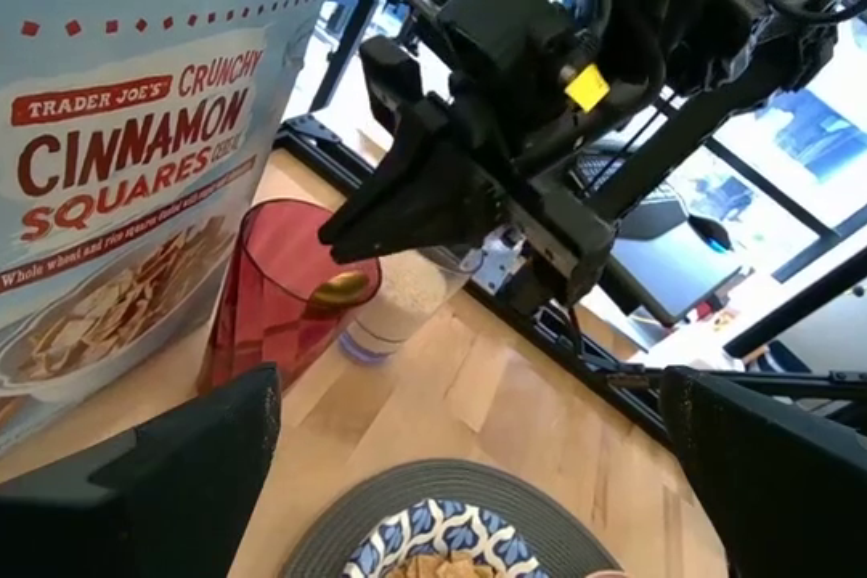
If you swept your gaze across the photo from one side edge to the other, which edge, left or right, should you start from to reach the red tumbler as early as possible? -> left
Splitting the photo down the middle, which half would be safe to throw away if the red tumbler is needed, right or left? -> right
